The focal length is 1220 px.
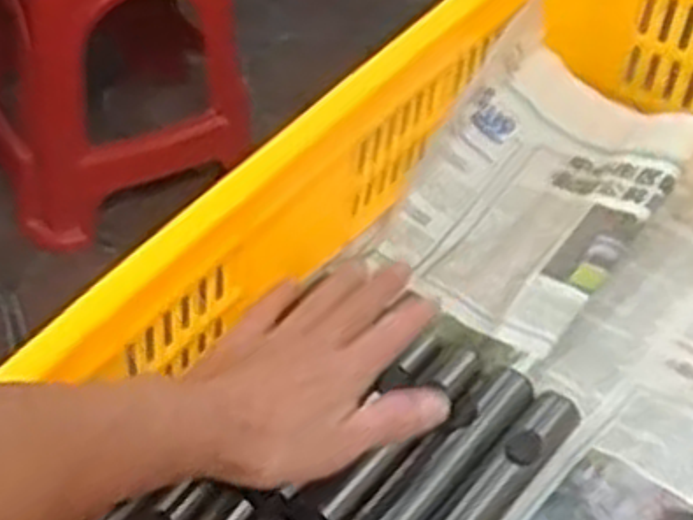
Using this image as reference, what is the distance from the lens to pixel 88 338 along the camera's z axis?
558 millimetres

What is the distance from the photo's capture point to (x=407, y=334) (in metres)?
0.673

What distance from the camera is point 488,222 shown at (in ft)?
2.600

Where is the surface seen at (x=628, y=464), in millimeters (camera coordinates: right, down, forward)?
(147, 108, 670)

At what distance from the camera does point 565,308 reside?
73.8cm

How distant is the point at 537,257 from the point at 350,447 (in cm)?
21.9

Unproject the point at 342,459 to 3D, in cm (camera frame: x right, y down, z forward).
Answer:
(-0.2, 9.8, 60.1)

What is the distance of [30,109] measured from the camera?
1575mm

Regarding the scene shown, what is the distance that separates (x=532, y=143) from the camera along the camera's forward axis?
2.719ft

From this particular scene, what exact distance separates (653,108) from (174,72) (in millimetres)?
1154

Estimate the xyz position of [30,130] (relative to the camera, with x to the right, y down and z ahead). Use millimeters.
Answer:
(-419, -172, 1589)

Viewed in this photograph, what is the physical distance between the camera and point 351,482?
632mm

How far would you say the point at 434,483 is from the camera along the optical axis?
2.093 ft

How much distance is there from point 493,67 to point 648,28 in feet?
0.341

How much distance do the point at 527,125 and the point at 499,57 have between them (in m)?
0.052

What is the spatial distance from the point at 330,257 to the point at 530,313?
12.1 centimetres

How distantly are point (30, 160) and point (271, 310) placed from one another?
1038 mm

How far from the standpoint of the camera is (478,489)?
24.92 inches
